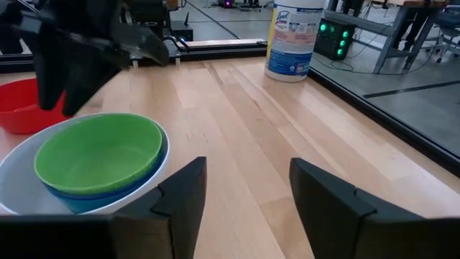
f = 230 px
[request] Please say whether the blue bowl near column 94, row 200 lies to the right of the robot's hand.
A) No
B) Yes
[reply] A)
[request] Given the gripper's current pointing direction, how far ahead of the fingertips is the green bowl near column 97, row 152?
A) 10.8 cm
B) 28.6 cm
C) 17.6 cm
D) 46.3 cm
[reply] C)
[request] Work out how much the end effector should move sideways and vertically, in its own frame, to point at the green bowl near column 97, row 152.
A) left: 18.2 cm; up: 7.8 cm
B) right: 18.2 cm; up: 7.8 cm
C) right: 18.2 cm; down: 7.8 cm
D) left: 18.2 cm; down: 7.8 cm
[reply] D)
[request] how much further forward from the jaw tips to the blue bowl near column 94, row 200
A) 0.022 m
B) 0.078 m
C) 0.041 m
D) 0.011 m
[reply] B)
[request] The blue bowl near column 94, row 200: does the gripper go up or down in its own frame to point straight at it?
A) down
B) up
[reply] A)
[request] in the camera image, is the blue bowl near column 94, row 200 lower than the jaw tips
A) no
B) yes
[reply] B)
